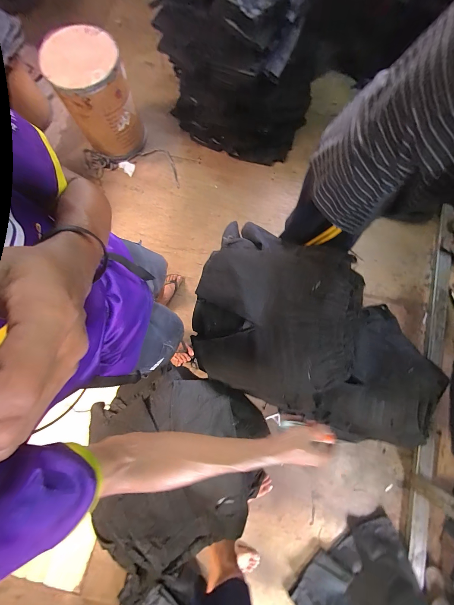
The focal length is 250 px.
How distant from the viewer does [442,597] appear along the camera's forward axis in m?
1.071

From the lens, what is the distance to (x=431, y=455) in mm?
1240

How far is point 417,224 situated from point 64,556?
2.465 meters

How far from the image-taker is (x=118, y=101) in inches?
49.59

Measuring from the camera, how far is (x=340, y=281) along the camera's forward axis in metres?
0.685

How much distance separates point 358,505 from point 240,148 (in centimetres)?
195.6

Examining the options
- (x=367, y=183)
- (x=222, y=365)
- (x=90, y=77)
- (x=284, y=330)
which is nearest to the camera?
(x=367, y=183)

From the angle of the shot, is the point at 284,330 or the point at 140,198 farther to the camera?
the point at 140,198

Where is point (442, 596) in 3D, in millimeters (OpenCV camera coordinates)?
(914, 1247, 1074)

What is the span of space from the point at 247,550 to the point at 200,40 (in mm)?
2282

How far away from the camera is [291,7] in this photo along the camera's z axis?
0.906 m

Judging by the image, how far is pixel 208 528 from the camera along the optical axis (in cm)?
63.7

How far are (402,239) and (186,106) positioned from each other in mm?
1487

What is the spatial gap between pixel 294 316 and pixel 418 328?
3.454 feet

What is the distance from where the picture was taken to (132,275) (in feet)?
1.703

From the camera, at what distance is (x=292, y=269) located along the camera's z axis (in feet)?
2.440

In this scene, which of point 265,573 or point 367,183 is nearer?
point 367,183

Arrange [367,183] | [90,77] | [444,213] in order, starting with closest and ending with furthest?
1. [367,183]
2. [90,77]
3. [444,213]

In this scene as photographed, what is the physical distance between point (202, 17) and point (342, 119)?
87.5cm

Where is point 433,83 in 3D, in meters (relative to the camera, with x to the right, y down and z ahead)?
(0.324, -0.343, 0.396)

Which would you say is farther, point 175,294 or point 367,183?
point 175,294

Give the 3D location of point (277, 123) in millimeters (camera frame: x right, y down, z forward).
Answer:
(262, -925, 1307)

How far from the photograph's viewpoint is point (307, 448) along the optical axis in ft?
1.476
